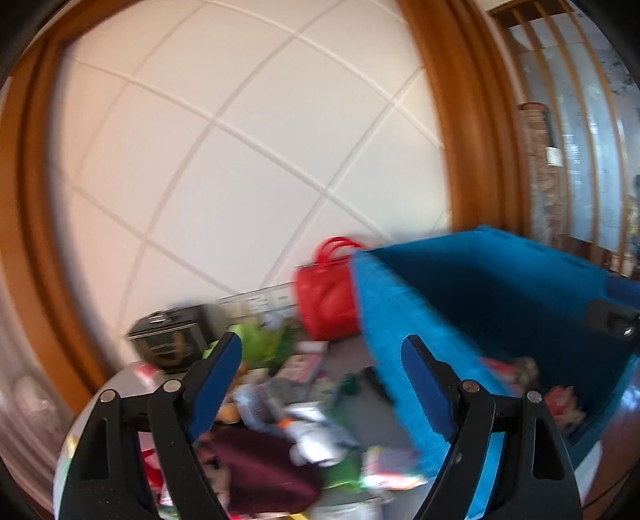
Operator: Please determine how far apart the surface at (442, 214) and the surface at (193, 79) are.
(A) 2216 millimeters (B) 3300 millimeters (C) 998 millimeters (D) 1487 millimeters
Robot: C
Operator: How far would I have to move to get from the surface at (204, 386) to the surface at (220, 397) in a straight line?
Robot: 14 millimeters
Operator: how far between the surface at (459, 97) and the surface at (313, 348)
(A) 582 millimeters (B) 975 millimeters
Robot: B
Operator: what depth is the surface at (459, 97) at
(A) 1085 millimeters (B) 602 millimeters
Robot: B
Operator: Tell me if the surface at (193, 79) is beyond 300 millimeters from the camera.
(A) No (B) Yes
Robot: B
